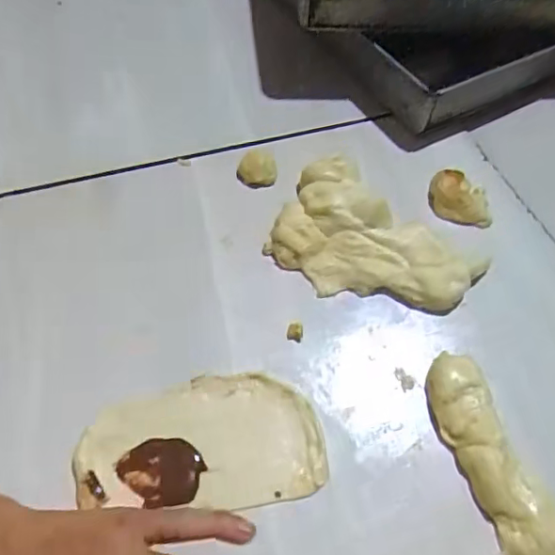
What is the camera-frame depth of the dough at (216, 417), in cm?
36.0
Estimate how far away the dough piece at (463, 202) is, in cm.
50.3
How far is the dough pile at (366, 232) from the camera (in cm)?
45.1
